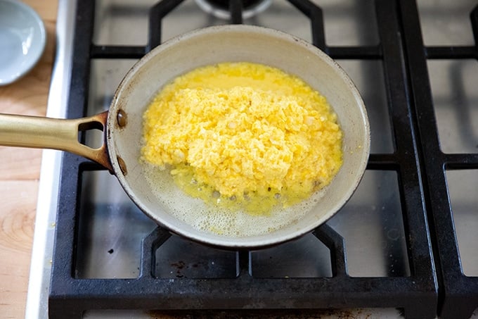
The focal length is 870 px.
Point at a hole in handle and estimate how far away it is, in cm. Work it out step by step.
Position in the image: (91, 134)
Edges: (79, 124), (102, 144)
Size in the image = sqrt((102 - 79)^2 + (144 - 124)^2) = 30 px
Actual size: about 2.4 cm
Depth = focal length * actual size / size in the image = 870 * 2.4 / 30 = 69.6 cm
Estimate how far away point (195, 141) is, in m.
0.64
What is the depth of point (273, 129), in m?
0.63
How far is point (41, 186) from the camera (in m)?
0.67
